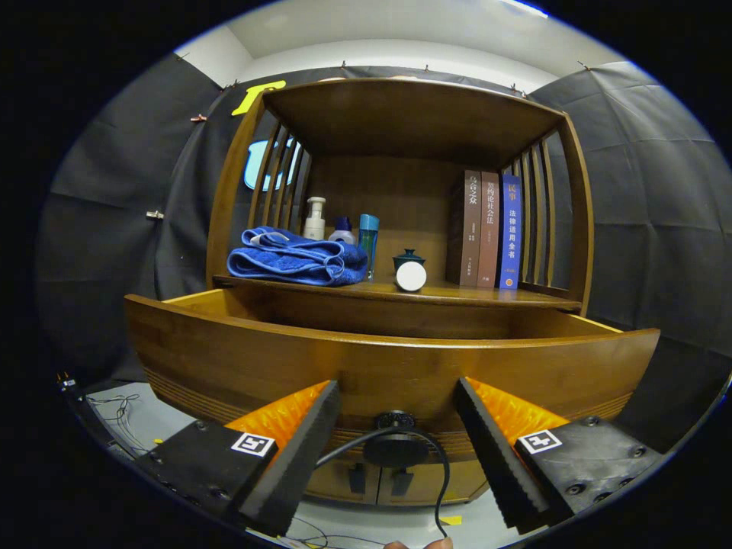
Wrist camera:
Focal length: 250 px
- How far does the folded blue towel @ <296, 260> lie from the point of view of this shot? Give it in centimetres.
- Its depth is about 30.8 cm.
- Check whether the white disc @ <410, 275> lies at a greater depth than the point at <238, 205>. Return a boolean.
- False
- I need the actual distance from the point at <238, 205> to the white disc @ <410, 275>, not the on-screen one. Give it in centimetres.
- Around 94.9 cm, point to point.
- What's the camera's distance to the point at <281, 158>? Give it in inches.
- The depth is 17.8 in.
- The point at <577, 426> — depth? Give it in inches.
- Its depth is about 1.9 in.
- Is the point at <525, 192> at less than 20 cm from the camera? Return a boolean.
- False
